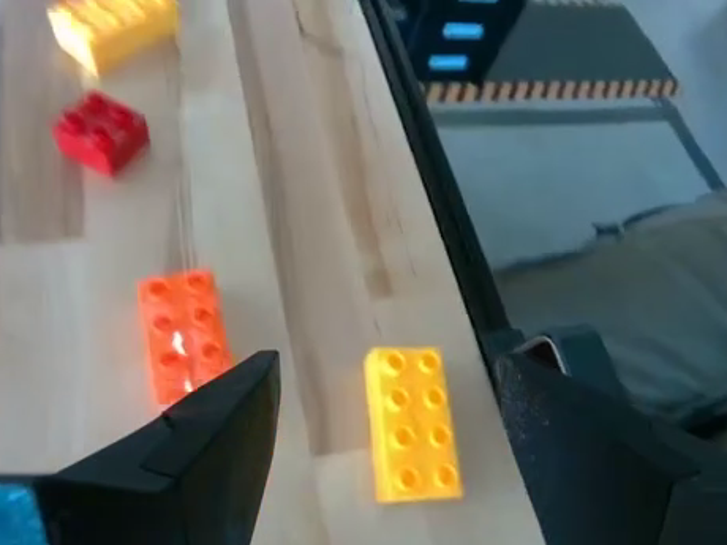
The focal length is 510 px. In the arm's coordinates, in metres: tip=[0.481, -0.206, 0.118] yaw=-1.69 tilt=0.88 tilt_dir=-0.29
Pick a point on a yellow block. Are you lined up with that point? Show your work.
Yellow block: pixel (411, 419)
Where the gripper would land, going straight down: (319, 476)
Gap right in the image: about 0.036 m
Gap up in the image: about 0.020 m
Image right, in the arm's axes = (cos(yaw), sin(yaw)) = (cos(-1.69), sin(-1.69)) = (-0.119, -0.993)
Image up, in the arm's axes = (-sin(yaw), cos(yaw)) = (0.993, -0.119)
Move = gap right * image right + gap up * image up = 0.036 * (-0.119, -0.993) + 0.020 * (0.993, -0.119) = (0.016, -0.038) m
New position = tip + move = (0.481, -0.206) + (0.016, -0.038) = (0.497, -0.244) m
Length of the move = sqrt(0.016^2 + (-0.038)^2) = 0.041 m
Lined up (within 0.02 m)? 0.041 >= 0.02, so no
